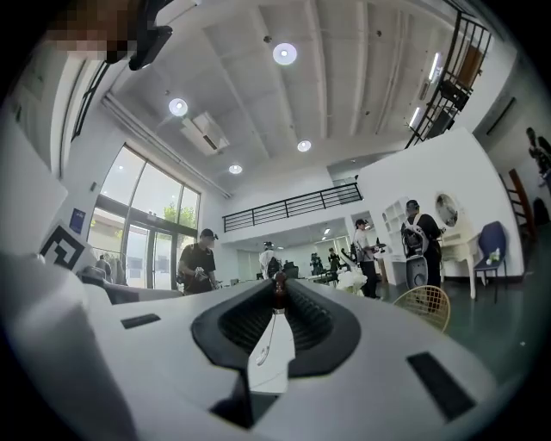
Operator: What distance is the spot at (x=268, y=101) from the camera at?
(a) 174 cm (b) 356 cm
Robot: (b) 356 cm
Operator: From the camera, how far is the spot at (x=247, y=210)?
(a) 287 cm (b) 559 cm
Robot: (b) 559 cm
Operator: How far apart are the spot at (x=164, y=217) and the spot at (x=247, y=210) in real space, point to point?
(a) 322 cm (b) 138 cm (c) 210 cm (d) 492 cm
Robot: (a) 322 cm
